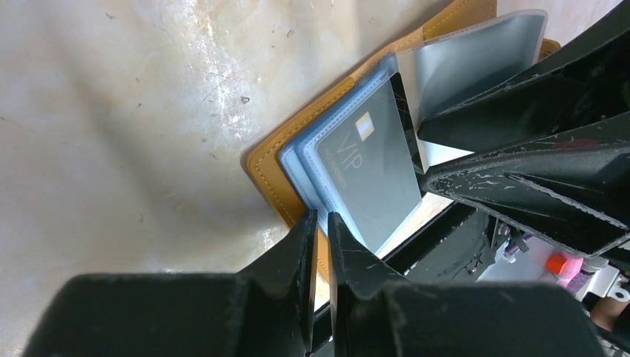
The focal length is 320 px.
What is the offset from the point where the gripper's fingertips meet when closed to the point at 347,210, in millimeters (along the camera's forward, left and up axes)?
(6, -13, 4)

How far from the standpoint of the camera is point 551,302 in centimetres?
3.2

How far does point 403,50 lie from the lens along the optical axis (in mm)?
150

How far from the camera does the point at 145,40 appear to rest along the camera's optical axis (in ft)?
0.287

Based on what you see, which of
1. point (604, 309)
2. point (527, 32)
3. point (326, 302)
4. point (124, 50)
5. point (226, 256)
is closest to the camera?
point (124, 50)

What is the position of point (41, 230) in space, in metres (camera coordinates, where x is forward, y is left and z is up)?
(0.089, 0.078, -0.014)

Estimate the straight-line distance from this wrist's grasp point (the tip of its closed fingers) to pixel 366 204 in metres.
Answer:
0.029

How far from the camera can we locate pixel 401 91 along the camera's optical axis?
0.501 feet

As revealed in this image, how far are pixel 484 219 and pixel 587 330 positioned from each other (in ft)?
1.046

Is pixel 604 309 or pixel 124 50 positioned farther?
pixel 604 309

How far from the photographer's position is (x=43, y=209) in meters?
0.087

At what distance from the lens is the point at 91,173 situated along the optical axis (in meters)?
0.091

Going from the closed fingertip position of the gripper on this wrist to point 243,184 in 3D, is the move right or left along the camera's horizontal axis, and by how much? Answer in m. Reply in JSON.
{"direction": "left", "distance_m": 0.030}

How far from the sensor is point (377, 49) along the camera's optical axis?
0.143 m

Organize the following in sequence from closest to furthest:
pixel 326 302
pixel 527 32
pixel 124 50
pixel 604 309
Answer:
pixel 124 50, pixel 527 32, pixel 326 302, pixel 604 309

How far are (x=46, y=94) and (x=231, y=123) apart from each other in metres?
0.050

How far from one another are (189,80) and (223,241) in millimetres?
63

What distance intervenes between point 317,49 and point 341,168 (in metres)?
0.051

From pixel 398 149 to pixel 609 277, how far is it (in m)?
1.369

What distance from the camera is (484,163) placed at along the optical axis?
136 millimetres

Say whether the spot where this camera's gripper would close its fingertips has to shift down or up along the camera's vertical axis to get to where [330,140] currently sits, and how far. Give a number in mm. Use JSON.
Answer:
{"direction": "up", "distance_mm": 35}

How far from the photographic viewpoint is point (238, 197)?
0.414 ft

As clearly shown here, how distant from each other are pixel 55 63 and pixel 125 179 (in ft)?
0.115

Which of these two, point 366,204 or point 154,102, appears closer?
point 154,102

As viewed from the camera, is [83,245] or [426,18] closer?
[83,245]

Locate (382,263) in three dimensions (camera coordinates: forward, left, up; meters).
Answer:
(0.087, -0.017, -0.023)

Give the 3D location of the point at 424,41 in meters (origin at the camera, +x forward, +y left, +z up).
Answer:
(0.156, -0.051, 0.067)
